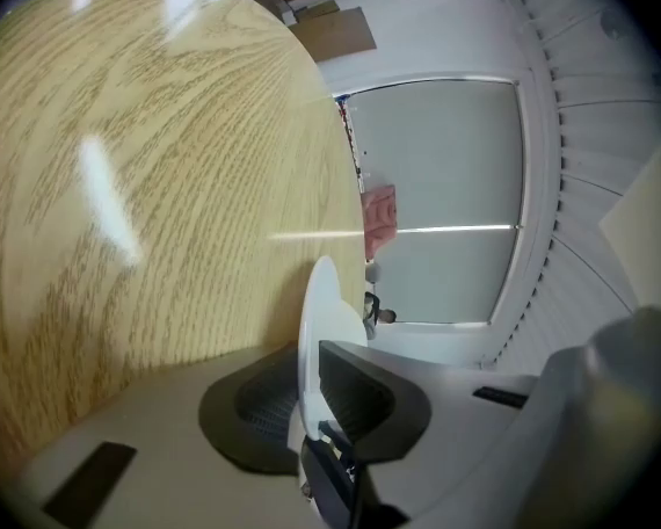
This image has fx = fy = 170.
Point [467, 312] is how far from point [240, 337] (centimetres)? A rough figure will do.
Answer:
329 centimetres
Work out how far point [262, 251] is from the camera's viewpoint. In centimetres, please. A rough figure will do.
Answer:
9 centimetres
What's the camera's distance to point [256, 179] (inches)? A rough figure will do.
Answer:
3 inches
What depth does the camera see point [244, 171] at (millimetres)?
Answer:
72 millimetres
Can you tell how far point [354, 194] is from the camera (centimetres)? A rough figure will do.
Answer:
36 centimetres
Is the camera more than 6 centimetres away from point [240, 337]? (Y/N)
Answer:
Y
